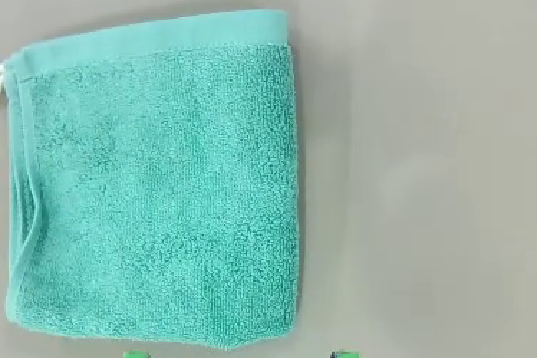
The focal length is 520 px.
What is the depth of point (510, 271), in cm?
26.8
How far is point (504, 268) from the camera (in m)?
0.268
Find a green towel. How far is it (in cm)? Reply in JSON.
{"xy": [155, 130], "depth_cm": 28.9}
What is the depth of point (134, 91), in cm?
28.5
